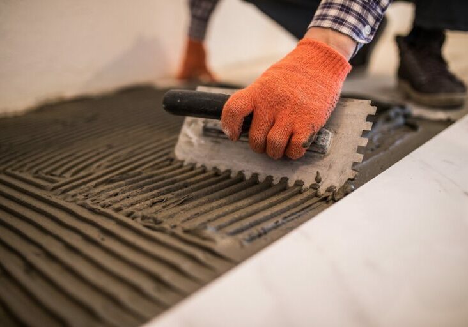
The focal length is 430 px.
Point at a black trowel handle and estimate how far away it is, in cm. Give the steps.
Location: (198, 105)
Edges: (164, 98), (251, 116)
Span in the image = sqrt((251 - 164)^2 + (116 - 98)^2) = 89 px
Real span: about 12.0 cm
Distance from the camera = focal length * real span / span in the image = 430 * 12.0 / 89 = 58.0 cm
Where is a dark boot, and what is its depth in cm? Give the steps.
Location: (428, 70)
Edges: (409, 34), (446, 106)
Span in the image = sqrt((446 - 409)^2 + (106 - 34)^2) = 81 px
Real span: about 17.3 cm
Distance from the camera = focal length * real span / span in the image = 430 * 17.3 / 81 = 91.8 cm
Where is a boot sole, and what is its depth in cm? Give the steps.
Location: (432, 97)
Edges: (398, 89), (464, 102)
Span in the image = sqrt((464 - 398)^2 + (102 - 89)^2) = 67 px
Real span: about 13.9 cm
Distance from the camera = focal length * real span / span in the image = 430 * 13.9 / 67 = 89.2 cm
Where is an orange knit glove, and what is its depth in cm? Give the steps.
Location: (289, 100)
Edges: (233, 140), (340, 54)
Span in the image = sqrt((340 - 233)^2 + (140 - 54)^2) = 137 px
Real span: about 17.6 cm
Distance from the camera = focal length * real span / span in the image = 430 * 17.6 / 137 = 55.2 cm
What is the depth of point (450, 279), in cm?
42.8
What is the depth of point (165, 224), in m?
0.494
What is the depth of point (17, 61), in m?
0.920
